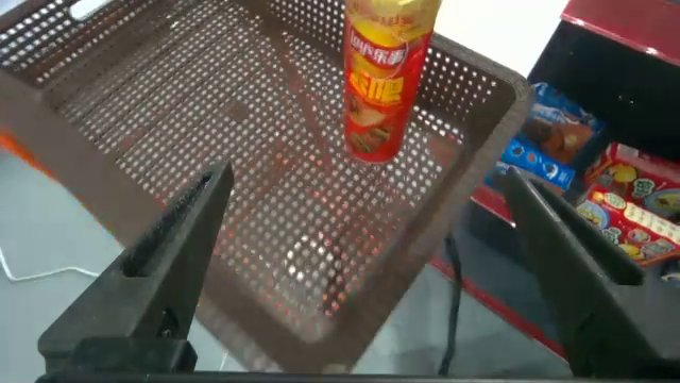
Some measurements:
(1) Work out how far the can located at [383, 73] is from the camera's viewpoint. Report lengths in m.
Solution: Around 0.279 metres
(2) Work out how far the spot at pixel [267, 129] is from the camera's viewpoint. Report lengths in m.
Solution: Around 0.417 metres
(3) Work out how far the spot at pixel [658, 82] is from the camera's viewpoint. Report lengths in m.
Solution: Around 0.529 metres
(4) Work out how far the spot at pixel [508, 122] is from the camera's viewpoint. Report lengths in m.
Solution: Around 0.332 metres
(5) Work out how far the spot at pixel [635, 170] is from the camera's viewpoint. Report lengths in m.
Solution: Around 0.610 metres
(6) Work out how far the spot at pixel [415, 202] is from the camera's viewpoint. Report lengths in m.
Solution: Around 0.382 metres
